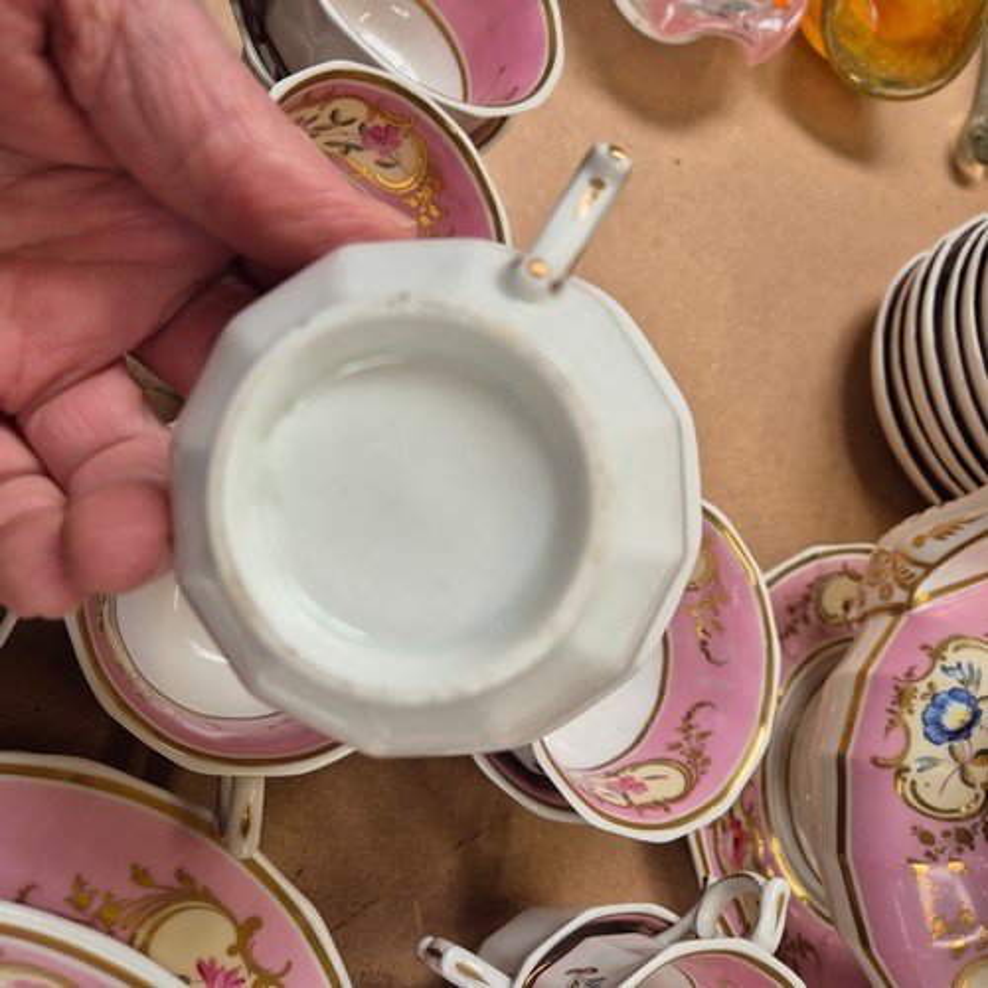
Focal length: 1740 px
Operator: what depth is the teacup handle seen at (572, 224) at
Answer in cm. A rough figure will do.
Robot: 28 cm
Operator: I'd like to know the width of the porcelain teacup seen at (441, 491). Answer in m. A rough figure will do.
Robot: 0.09 m
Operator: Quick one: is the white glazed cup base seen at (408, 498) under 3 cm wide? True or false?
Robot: false
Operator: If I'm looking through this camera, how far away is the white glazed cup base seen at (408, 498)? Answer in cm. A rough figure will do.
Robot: 29 cm
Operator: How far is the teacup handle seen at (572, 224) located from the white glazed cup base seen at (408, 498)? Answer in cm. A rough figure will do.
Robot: 5 cm
